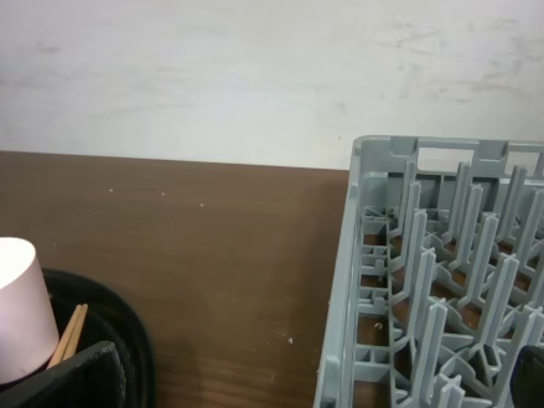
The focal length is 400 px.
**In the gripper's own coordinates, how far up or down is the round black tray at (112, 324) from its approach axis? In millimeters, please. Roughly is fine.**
down: 144 mm

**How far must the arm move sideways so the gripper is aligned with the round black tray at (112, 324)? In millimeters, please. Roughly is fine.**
left: 164 mm

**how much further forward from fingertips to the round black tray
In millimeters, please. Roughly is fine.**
188 mm

